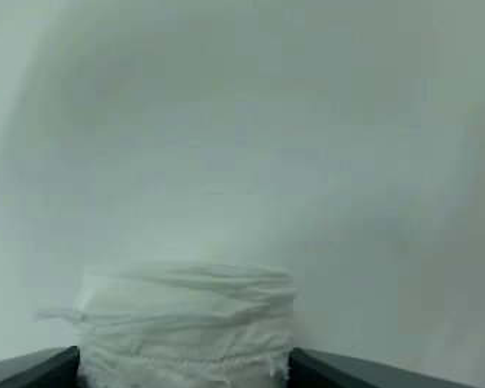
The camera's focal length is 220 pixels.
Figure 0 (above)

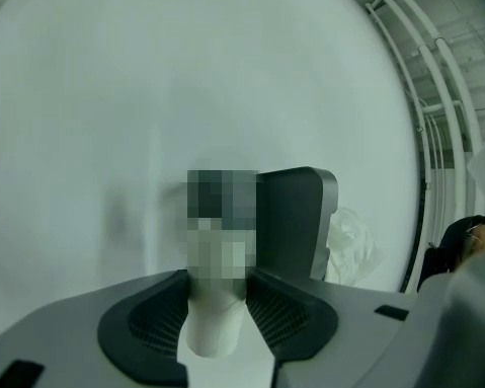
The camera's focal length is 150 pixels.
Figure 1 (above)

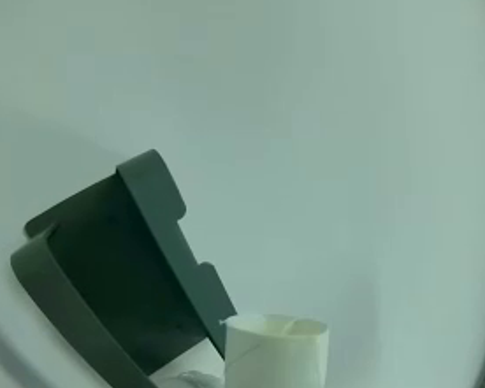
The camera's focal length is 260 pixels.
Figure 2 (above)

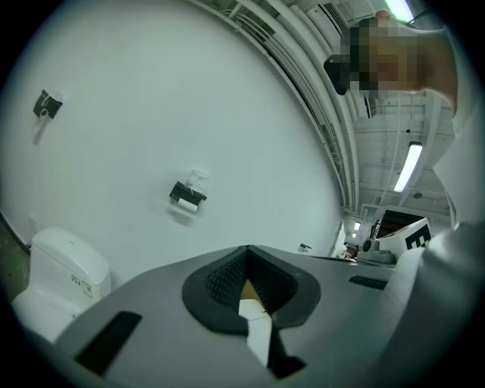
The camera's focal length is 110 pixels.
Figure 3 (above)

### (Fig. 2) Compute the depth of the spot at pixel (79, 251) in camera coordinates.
approx. 0.175 m

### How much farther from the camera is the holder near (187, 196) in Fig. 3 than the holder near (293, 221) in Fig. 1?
0.405 m

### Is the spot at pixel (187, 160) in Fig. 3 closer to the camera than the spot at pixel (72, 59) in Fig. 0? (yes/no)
no

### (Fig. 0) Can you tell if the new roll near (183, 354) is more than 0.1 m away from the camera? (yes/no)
no

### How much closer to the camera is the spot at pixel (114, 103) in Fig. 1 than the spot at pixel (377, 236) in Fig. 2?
0.237 m

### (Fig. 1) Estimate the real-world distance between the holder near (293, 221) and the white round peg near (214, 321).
approx. 0.092 m

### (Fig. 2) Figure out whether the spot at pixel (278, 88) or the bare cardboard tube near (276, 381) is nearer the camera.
the bare cardboard tube near (276, 381)

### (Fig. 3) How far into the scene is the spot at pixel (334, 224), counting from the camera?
approx. 2.617 m

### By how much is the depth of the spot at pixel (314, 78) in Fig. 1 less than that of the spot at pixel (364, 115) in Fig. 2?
0.076 m

